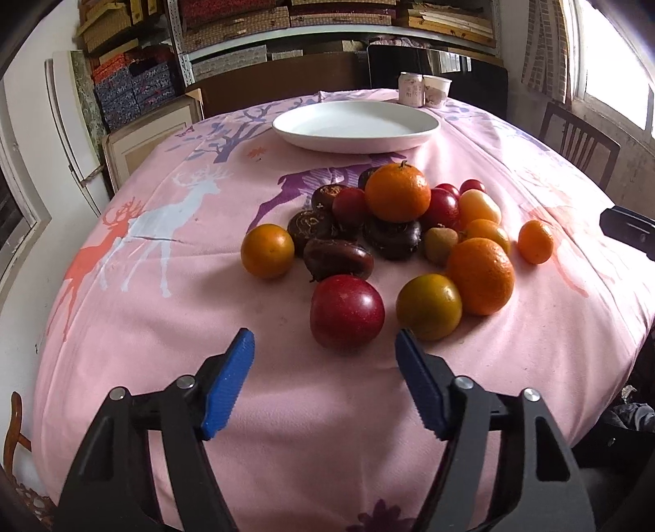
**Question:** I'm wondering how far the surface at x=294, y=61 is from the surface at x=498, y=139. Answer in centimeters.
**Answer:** 110.6 cm

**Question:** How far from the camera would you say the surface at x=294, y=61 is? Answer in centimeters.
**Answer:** 93.7 cm

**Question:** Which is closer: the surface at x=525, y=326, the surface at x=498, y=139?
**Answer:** the surface at x=525, y=326

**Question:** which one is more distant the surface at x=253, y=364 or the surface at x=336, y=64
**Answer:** the surface at x=336, y=64

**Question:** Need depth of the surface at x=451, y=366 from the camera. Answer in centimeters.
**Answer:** 11.7 cm

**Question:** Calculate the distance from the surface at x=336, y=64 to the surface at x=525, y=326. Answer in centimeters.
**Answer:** 137.6 cm

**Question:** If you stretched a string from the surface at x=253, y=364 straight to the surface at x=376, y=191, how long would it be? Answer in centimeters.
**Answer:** 13.2 cm

